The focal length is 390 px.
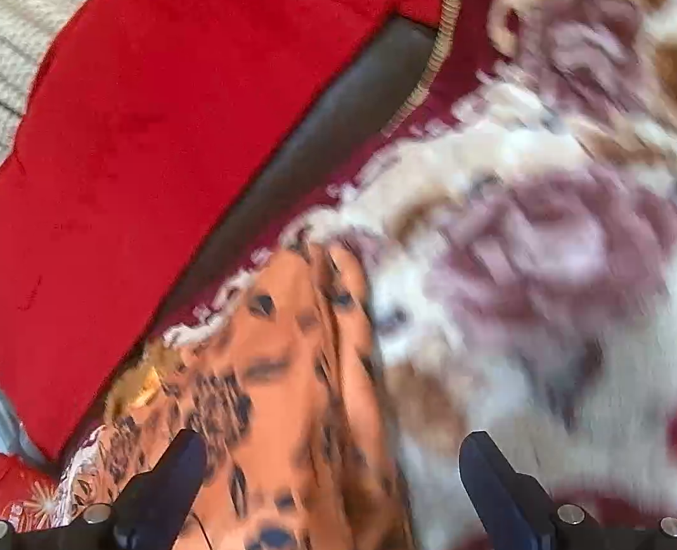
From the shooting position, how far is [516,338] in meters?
0.160

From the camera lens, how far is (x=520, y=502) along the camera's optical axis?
0.073 metres

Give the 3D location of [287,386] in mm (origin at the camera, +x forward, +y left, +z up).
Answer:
(195, 26, -57)

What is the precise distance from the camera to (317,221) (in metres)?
0.346

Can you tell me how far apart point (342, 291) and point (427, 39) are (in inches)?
12.78

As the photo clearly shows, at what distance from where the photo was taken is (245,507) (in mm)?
165

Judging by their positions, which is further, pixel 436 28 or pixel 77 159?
pixel 77 159

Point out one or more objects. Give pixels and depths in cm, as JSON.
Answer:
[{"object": "blanket", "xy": [575, 259], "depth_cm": 15.8}, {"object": "garment", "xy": [270, 450], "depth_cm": 17.6}]

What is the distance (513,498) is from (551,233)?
14.1 cm

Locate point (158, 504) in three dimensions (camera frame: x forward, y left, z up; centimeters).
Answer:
(7.4, 4.3, -5.4)

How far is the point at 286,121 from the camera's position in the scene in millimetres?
419

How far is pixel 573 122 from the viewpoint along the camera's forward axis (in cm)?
20.3

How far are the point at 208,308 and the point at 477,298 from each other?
0.299 metres

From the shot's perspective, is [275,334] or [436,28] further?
[436,28]

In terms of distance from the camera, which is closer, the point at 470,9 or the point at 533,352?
the point at 533,352

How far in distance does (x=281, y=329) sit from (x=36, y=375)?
0.733 meters

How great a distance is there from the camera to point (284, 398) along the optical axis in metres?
0.190

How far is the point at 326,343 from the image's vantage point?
202 mm
